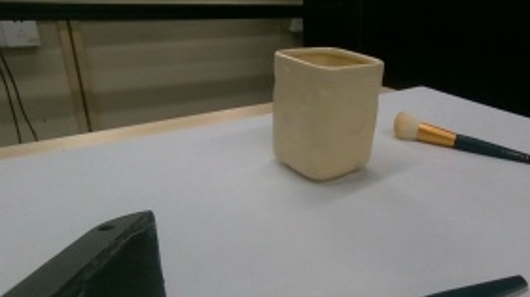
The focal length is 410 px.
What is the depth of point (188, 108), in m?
1.683
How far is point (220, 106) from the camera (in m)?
1.780
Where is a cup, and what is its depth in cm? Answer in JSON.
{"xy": [326, 89], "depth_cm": 34.4}
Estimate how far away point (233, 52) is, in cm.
171.3
